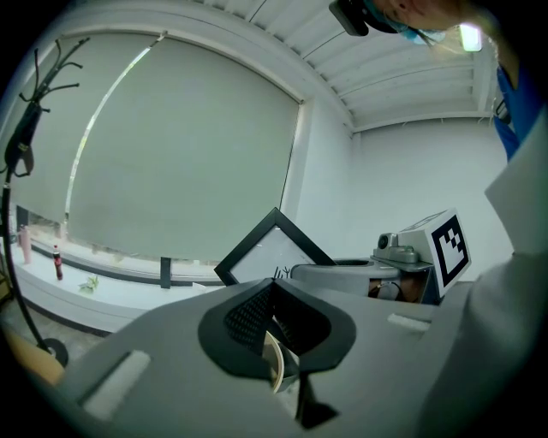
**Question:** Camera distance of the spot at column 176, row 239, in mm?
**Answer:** 838 mm

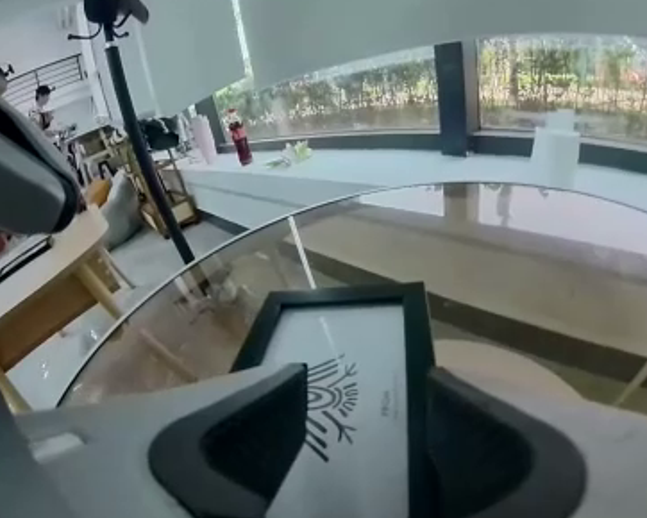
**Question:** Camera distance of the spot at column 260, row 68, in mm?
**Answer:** 999 mm

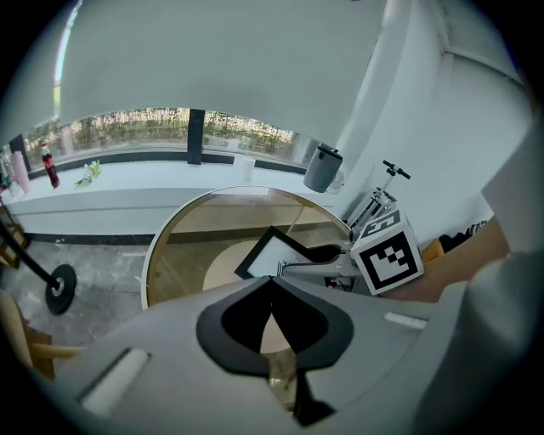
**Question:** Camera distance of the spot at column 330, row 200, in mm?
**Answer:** 1006 mm

